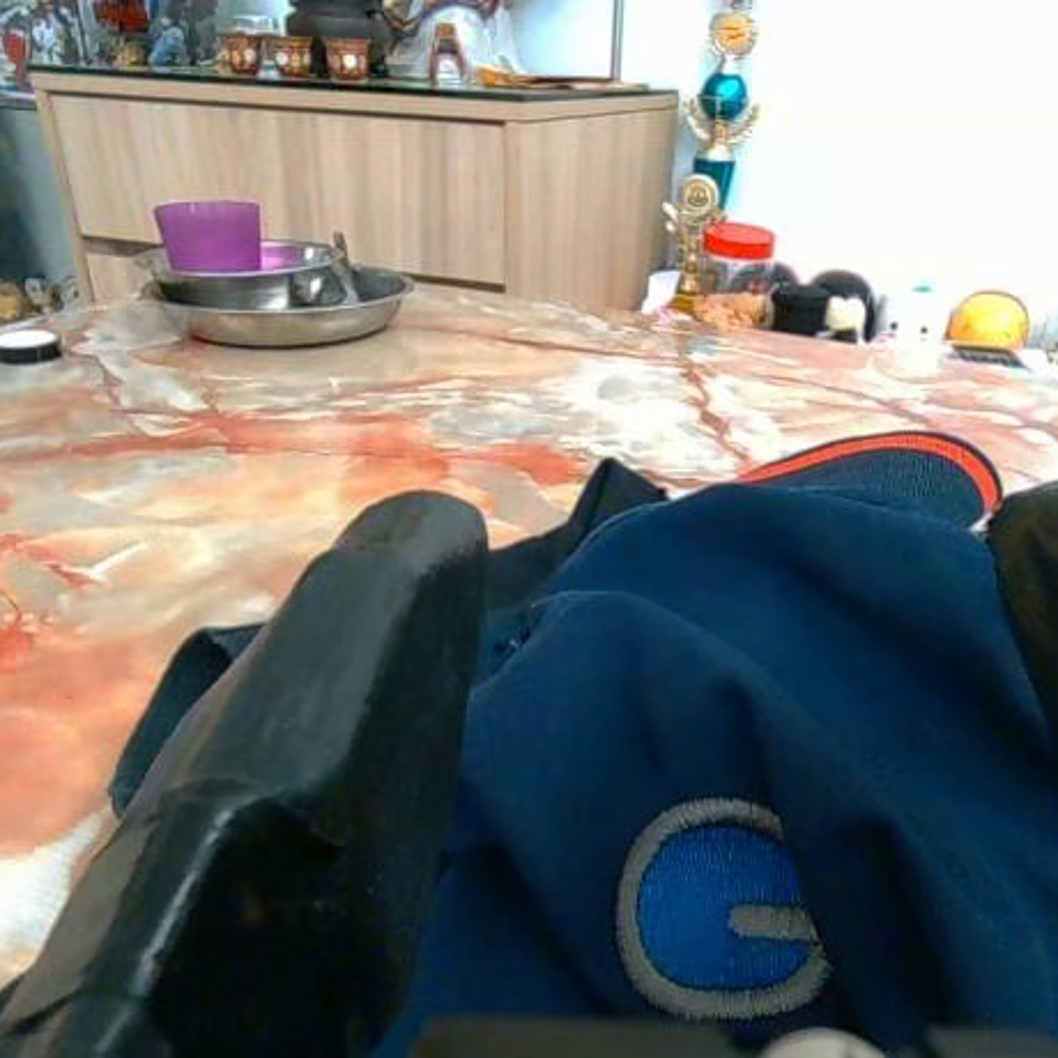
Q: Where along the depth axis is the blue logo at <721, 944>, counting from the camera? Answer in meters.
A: 0.113
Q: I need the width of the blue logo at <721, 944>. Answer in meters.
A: 0.024
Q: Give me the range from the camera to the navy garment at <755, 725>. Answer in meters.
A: 0.117
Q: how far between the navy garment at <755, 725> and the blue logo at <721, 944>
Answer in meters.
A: 0.027
